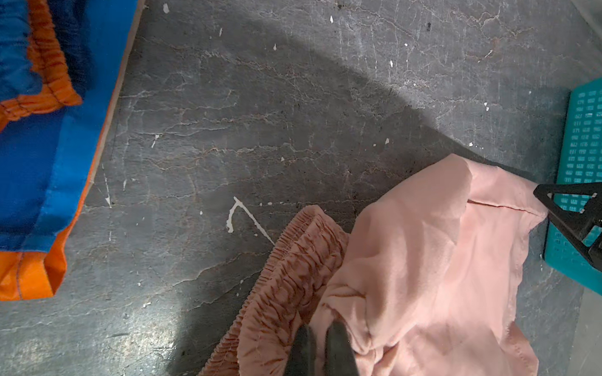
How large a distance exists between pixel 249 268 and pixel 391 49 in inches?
8.88

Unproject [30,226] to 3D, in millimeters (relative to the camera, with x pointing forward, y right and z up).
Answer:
(143, -125, -17)

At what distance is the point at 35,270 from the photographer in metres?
0.137

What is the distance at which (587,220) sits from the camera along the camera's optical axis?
0.933 feet

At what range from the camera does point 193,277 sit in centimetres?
21.0

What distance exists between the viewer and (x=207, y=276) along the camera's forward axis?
21.4 cm

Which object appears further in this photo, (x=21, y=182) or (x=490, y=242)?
(x=490, y=242)

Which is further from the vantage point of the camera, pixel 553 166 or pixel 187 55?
pixel 553 166

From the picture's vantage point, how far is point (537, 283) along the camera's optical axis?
454 millimetres

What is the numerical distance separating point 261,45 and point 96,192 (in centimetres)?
14.1

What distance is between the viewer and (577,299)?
0.545 meters

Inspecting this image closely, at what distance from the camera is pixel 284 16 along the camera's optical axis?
0.712 ft

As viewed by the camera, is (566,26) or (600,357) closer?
(566,26)

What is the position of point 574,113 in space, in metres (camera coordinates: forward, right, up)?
(0.422, 0.439, 0.112)

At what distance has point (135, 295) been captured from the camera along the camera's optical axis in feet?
0.642

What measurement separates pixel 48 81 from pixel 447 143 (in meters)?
0.333

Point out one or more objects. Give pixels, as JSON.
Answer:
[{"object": "gathered waistband", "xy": [289, 257]}]

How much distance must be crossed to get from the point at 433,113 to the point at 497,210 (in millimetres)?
133
